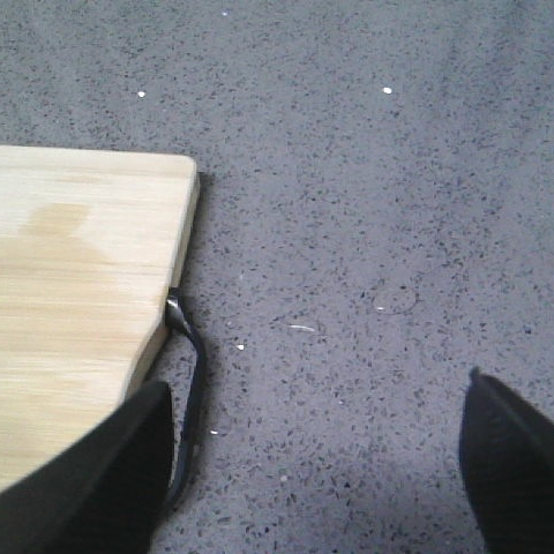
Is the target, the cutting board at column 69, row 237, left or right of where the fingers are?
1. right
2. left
2.
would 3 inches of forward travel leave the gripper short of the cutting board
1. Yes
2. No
1.
